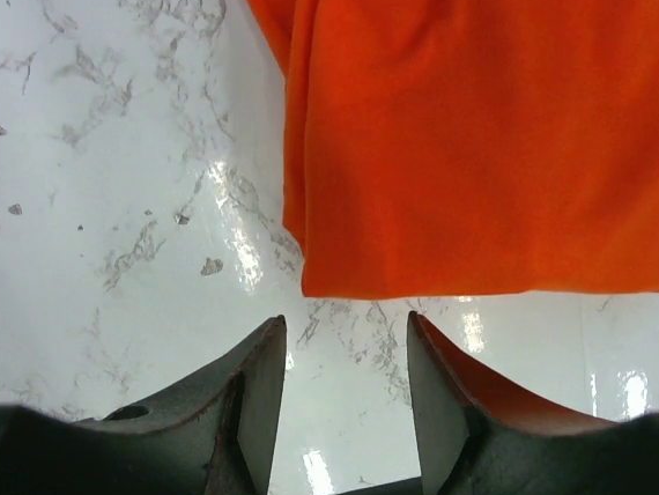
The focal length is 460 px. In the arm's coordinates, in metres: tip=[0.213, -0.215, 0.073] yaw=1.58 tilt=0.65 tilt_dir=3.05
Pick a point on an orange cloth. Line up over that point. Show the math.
Orange cloth: pixel (488, 142)
Going straight down, the gripper lands at: (340, 305)
Error right in the picture ≈ 0.050 m
Error up in the picture ≈ 0.060 m
Picture right, in the arm's axes = (cos(yaw), sin(yaw)) = (cos(1.58), sin(1.58)) = (-0.009, 1.000)
Picture up, in the arm's axes = (-sin(yaw), cos(yaw)) = (-1.000, -0.009)
Move = error right * picture right + error up * picture up = 0.050 * (-0.009, 1.000) + 0.060 * (-1.000, -0.009) = (-0.060, 0.049) m
New position = tip + move = (0.213, -0.215) + (-0.060, 0.049) = (0.153, -0.166) m
Distance to move = sqrt((-0.060)^2 + 0.049^2) = 0.077 m
Lined up before moving (within 0.02 m)? 0.077 >= 0.02, so no
